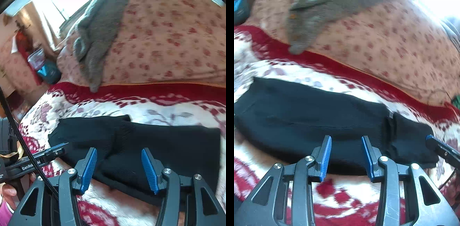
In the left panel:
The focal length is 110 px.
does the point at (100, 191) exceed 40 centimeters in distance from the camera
No
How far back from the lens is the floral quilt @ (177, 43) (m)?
0.278 meters
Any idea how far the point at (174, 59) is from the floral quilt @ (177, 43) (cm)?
6.9 centimeters
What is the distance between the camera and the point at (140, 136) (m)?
0.175 meters
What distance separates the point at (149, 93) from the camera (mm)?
358 millimeters
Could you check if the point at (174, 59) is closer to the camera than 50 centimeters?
Yes
